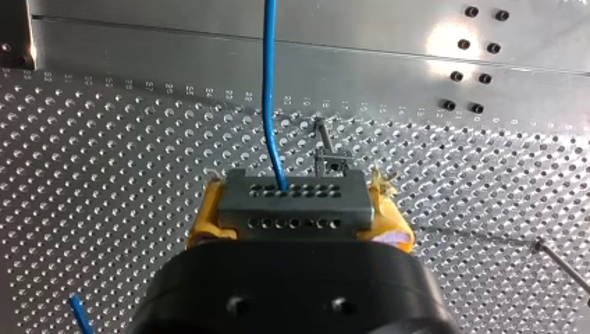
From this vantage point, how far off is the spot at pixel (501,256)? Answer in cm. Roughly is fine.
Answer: 50cm
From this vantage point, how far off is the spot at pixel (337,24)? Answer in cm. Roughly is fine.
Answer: 40cm
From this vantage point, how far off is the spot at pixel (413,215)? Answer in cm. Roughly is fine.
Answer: 48cm
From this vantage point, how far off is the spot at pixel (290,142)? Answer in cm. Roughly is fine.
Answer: 44cm
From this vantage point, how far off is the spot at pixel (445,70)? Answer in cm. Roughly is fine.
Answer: 42cm
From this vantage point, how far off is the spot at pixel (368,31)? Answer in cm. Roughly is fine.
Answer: 40cm
